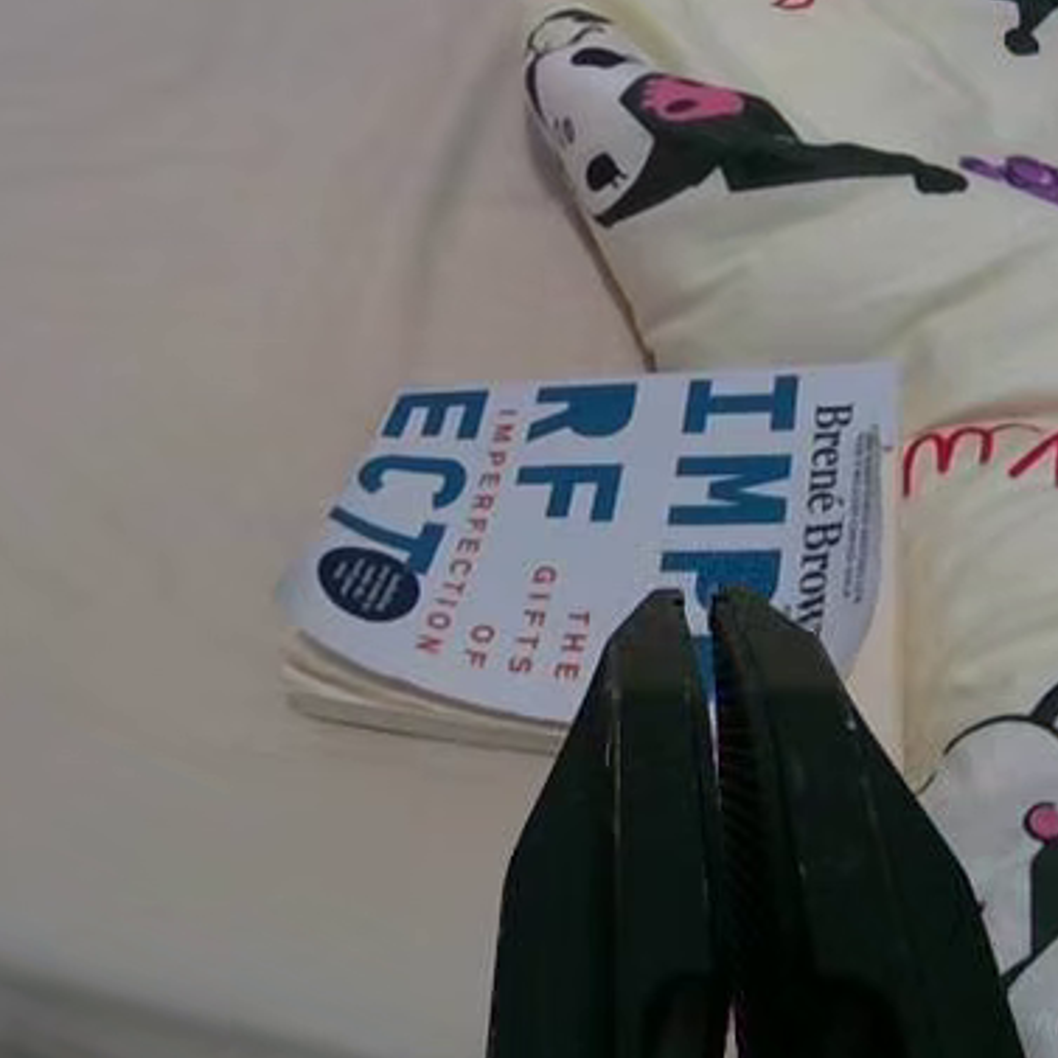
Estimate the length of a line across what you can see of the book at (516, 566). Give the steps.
True span ≈ 19.0 cm
Endpoints: (284, 580), (887, 546)
Span in pixels = √((887 - 284)² + (580 - 546)²) = 604 px
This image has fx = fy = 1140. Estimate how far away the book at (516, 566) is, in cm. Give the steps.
Depth = focal length × true span / span in pixels = 1140 × 19.0 / 604 = 35.9 cm
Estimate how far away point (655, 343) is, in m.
0.46
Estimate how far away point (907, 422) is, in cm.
38.5
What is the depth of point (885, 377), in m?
0.39
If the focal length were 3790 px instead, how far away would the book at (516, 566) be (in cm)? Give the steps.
Depth = focal length × true span / span in pixels = 3790 × 19.0 / 604 = 119.2 cm
